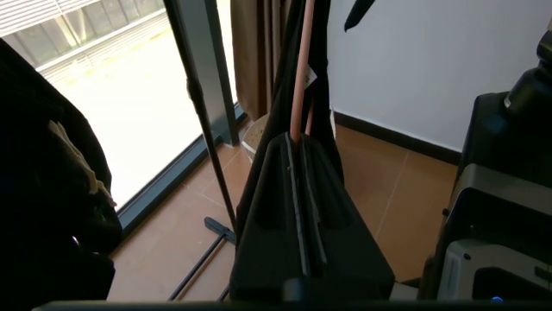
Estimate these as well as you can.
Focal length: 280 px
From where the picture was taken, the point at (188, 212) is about 135.9 centimeters away.
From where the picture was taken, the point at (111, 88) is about 118.1 centimeters away.
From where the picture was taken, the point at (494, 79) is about 110.9 centimeters away.
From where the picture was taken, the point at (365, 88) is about 147.4 centimeters away.
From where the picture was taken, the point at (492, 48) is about 104.9 centimeters away.
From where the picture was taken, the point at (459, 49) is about 111.1 centimeters away.
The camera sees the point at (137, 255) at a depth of 122.8 centimeters.
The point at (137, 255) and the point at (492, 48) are 167.9 centimeters apart.
